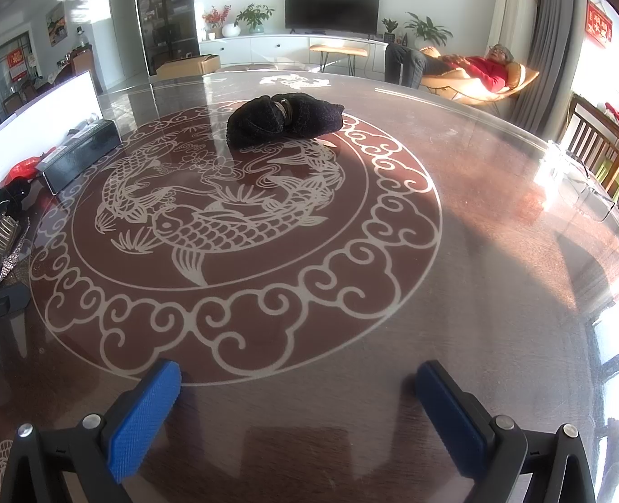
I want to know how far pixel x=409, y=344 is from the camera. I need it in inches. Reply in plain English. The camera is separated from pixel x=409, y=344 by 4.7 in.
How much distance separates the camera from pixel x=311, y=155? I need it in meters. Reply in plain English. The camera is separated from pixel x=311, y=155 by 0.221 m.
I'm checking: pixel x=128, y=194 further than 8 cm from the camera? Yes
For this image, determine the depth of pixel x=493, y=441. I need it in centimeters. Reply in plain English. Looking through the camera, pixel x=493, y=441 is about 5.1 cm away.
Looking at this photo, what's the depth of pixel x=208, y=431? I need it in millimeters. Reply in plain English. Pixel x=208, y=431 sits 89 mm from the camera.
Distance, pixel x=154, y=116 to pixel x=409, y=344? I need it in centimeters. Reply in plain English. Pixel x=154, y=116 and pixel x=409, y=344 sit about 39.0 cm from each other.
